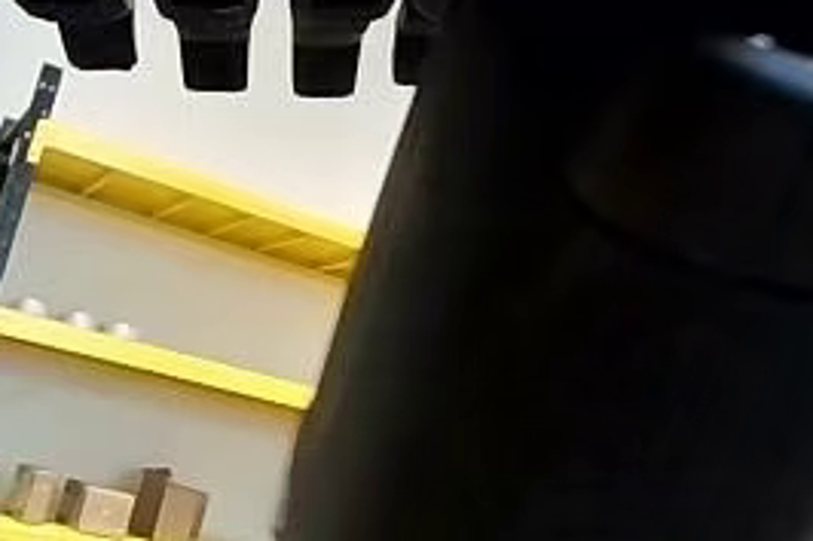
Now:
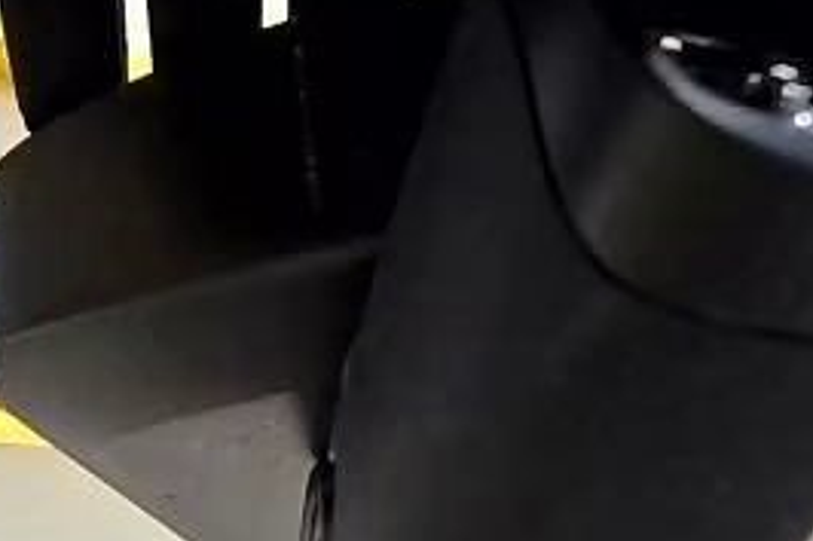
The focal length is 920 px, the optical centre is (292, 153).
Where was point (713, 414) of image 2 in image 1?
on the gripper
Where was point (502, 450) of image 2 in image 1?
on the gripper
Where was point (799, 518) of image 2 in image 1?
on the gripper
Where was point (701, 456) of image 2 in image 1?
on the gripper
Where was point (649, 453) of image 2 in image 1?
on the gripper
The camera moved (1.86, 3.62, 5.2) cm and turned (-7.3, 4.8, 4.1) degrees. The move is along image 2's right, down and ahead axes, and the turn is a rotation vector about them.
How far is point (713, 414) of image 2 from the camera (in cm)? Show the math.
Match in image 1: it moves with the camera, so can't triangulate
Estimated depth ≈ 6.3 cm
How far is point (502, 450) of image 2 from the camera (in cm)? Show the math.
Match in image 1: it moves with the camera, so can't triangulate
Estimated depth ≈ 6.9 cm
